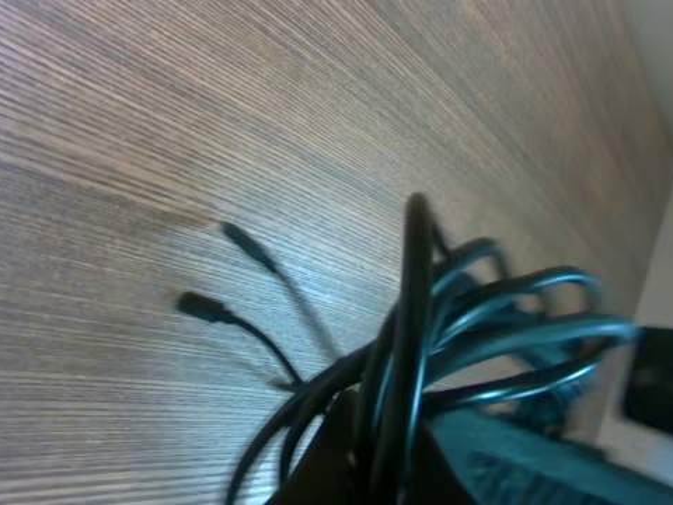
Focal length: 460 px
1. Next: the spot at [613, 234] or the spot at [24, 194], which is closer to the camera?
Looks like the spot at [24, 194].
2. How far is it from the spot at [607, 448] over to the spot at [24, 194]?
Around 34.5 inches, point to point.
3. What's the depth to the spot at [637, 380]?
Close to 6.8 inches.
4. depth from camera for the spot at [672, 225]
About 29.8 inches.
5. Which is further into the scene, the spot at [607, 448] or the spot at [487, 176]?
The spot at [607, 448] lies farther out.
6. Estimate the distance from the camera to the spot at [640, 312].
About 29.6 inches.
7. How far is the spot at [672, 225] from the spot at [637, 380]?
Roughly 30.0 inches in a straight line.
